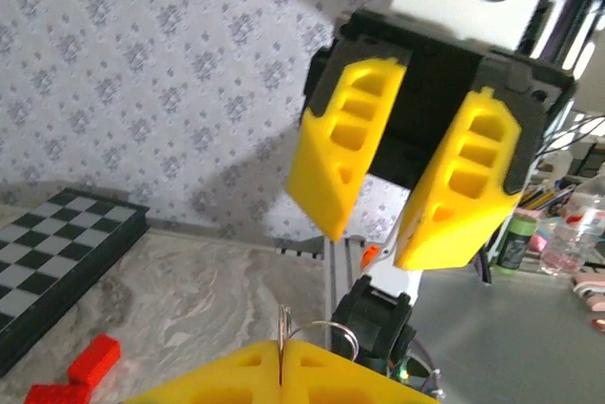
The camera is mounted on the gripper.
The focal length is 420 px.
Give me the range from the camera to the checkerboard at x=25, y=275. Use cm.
It's about 57.4 centimetres away.
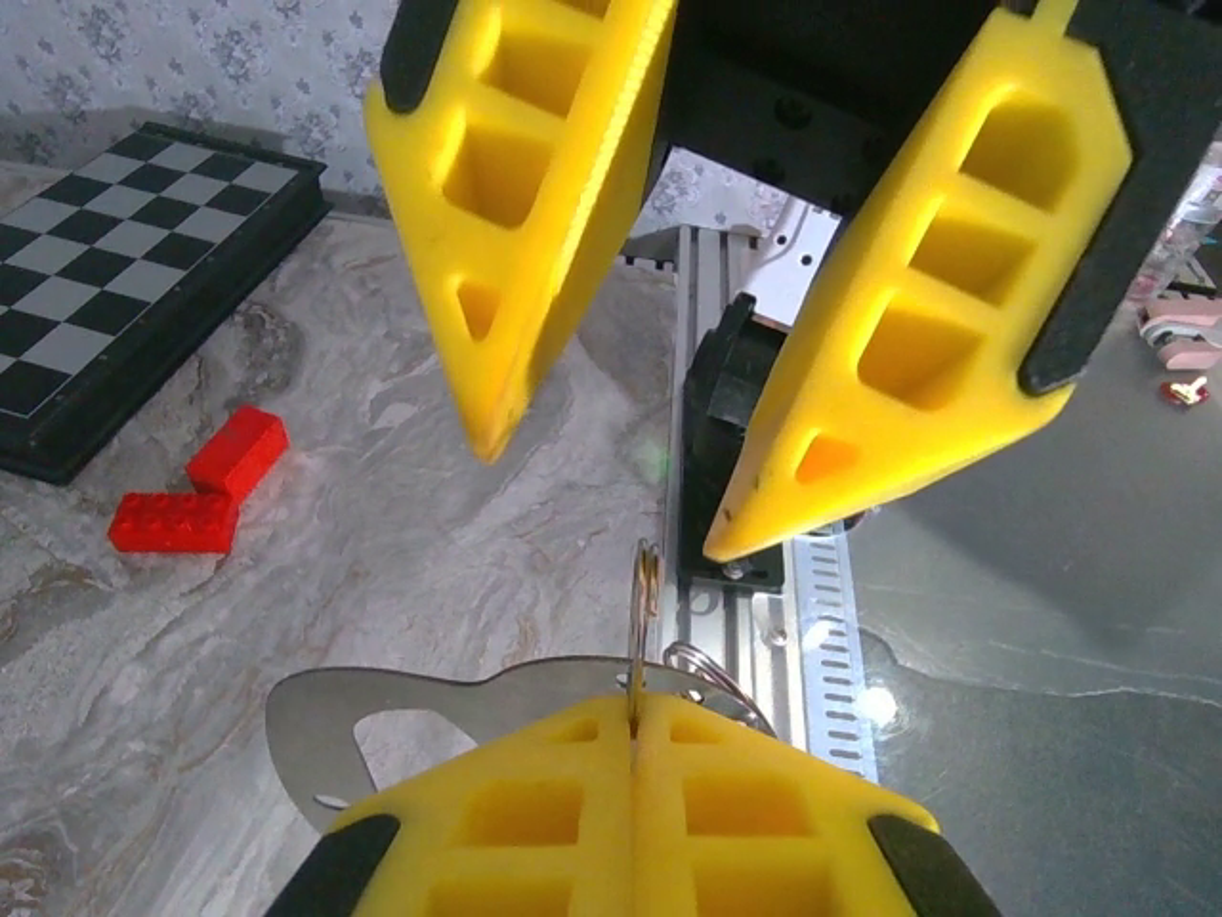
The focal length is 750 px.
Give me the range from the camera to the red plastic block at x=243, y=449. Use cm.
It's about 47.2 centimetres away.
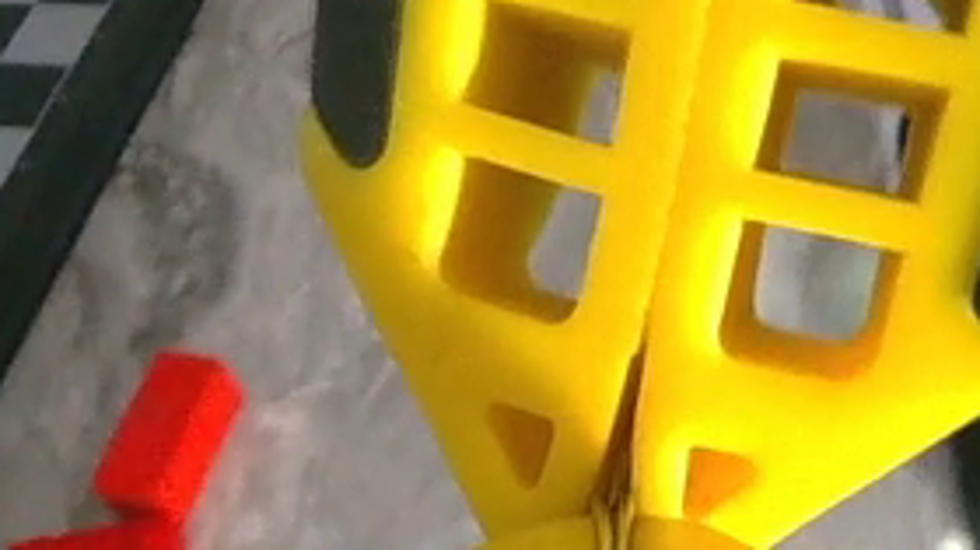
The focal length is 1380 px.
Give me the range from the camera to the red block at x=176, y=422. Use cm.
It's about 51.5 centimetres away.
